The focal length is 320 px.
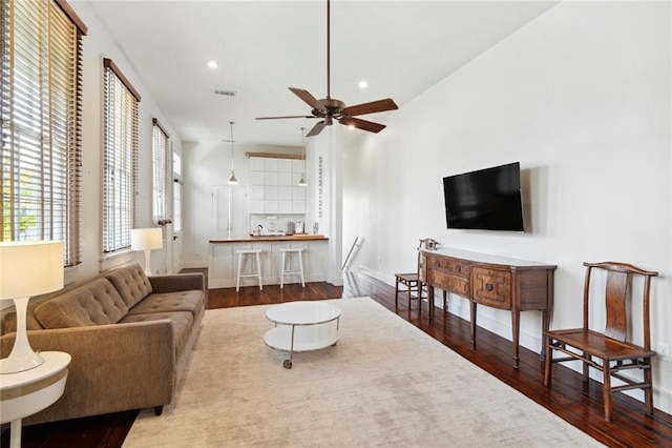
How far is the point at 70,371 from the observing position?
1900mm

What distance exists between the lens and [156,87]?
4.83 metres

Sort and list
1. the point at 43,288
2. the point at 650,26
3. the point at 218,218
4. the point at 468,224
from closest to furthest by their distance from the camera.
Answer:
1. the point at 43,288
2. the point at 650,26
3. the point at 468,224
4. the point at 218,218

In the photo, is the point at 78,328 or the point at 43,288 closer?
the point at 43,288

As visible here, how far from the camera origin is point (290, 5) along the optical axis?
2.95 meters

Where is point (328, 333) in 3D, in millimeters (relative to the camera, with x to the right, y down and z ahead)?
(-77, 1079, 3174)

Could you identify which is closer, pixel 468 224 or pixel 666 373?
pixel 666 373

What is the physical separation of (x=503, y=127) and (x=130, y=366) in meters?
3.98

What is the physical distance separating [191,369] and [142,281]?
1275 mm

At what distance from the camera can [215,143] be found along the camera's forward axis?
8516 mm

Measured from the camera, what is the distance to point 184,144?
8.38m

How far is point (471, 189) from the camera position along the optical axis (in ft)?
12.4

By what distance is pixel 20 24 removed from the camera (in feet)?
6.60

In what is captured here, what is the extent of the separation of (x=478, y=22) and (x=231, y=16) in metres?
2.42

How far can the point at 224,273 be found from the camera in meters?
5.98

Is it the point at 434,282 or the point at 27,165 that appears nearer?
the point at 27,165

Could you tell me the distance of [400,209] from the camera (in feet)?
18.4

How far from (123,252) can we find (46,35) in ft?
7.58

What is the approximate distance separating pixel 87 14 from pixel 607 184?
185 inches

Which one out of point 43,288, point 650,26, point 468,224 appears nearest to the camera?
point 43,288

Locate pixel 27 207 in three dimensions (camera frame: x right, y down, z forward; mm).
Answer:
(-1979, -105, 2072)

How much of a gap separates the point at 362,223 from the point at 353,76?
11.9 ft

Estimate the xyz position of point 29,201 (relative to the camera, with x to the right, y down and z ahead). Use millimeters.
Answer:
(-1980, -146, 2088)
